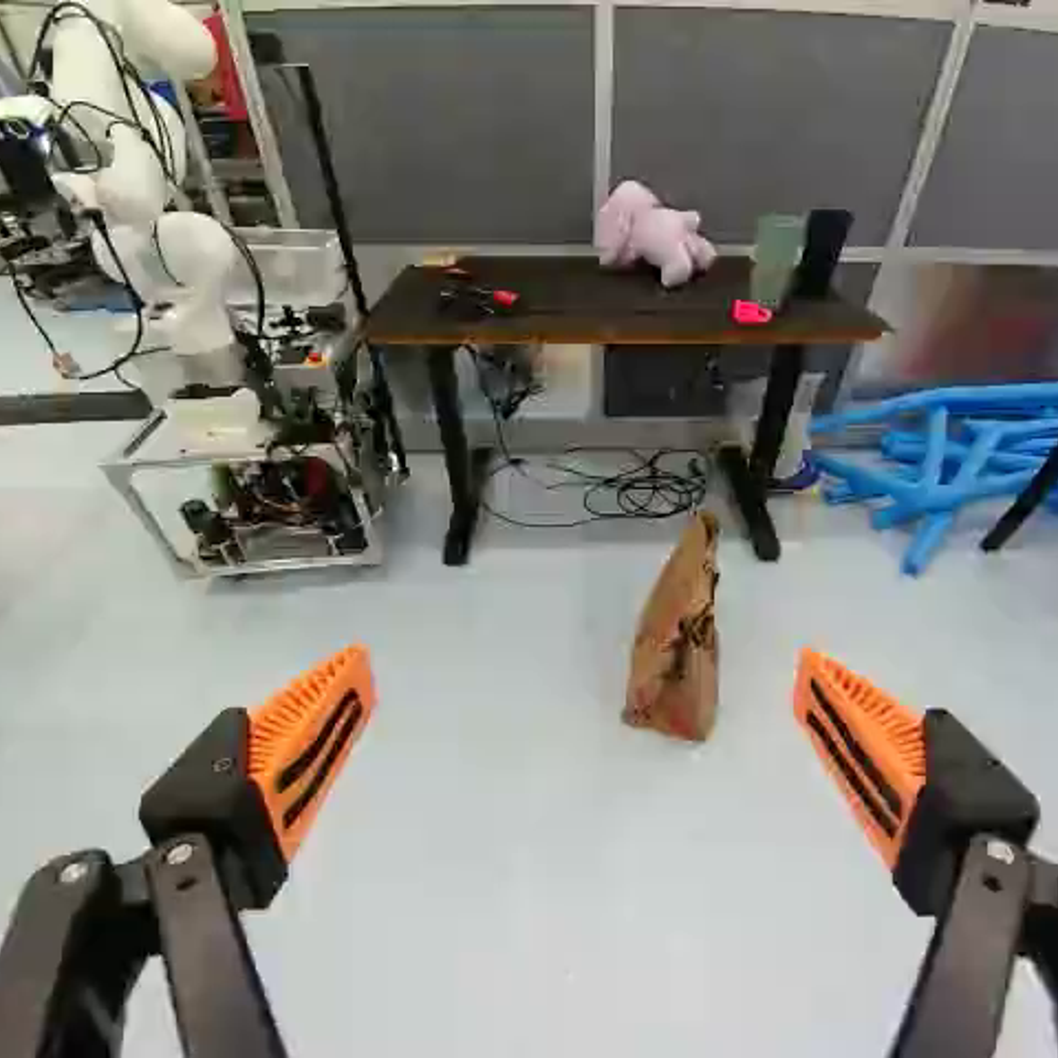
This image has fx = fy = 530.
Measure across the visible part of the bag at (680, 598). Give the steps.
Actual size ≈ 44.8 cm
Opposite edges: (668, 734), (687, 524)
Size in pixels = √((687 - 668)² + (734 - 524)²) = 211 px
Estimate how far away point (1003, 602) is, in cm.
138.7
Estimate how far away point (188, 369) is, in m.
1.088
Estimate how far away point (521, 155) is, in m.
1.397
